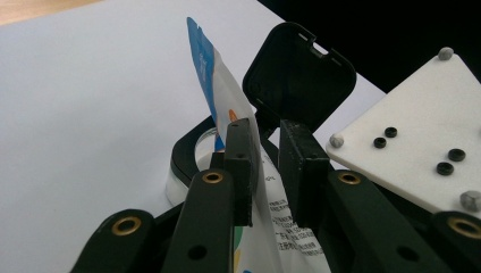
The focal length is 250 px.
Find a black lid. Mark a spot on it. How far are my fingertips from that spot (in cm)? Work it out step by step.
Where the fingertips would meet: pixel (262, 140), depth ≈ 11.2 cm
Black lid: pixel (300, 80), depth ≈ 18.5 cm
Ahead = object depth − fingertip depth = 18.5 − 11.2 = 7.3 cm
Right of the fingertips ≈ 3.5 cm
Down from the fingertips ≈ -4.4 cm
Distance = √(ahead² + right² + down²) = √(7.3² + 3.5² + (-4.4)²) = 9.2 cm
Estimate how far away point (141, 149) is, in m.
0.26
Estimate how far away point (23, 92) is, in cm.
24.8
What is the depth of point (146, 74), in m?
0.31
